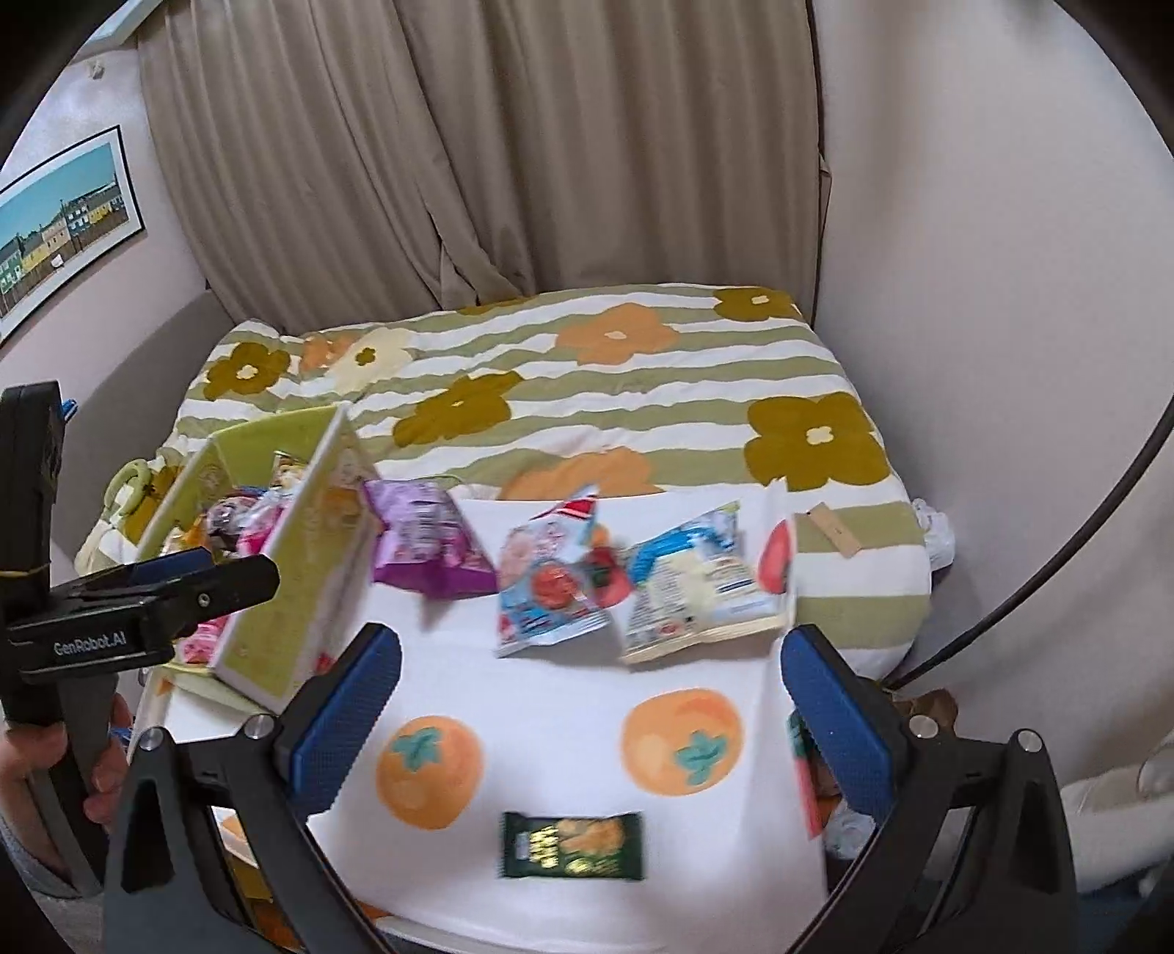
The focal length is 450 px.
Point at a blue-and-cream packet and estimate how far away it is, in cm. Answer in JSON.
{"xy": [697, 580], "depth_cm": 31.5}
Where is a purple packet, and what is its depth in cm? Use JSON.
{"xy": [425, 543], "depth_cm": 36.6}
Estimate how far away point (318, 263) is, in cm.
127.1
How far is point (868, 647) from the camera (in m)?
0.518
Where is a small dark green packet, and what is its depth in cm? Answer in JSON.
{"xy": [572, 844], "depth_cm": 24.6}
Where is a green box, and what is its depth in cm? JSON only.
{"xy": [293, 587], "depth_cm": 33.4}
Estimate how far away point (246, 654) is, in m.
0.265
